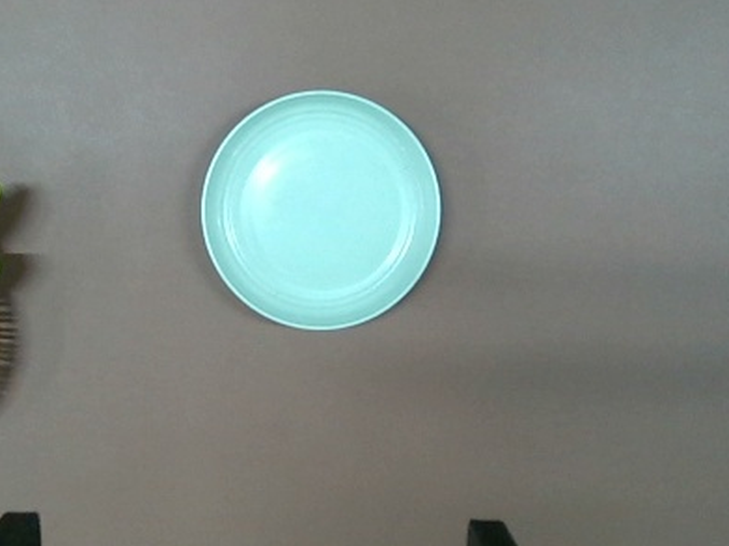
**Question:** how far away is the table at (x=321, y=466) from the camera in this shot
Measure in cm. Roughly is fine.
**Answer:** 66 cm

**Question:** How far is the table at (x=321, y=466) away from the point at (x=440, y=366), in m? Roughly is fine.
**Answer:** 0.14 m

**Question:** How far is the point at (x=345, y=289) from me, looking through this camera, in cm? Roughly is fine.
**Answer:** 63 cm

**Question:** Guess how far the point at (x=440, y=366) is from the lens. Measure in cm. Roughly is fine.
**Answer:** 66 cm

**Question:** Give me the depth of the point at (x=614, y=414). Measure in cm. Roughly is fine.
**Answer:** 68 cm

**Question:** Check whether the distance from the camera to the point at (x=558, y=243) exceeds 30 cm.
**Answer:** yes

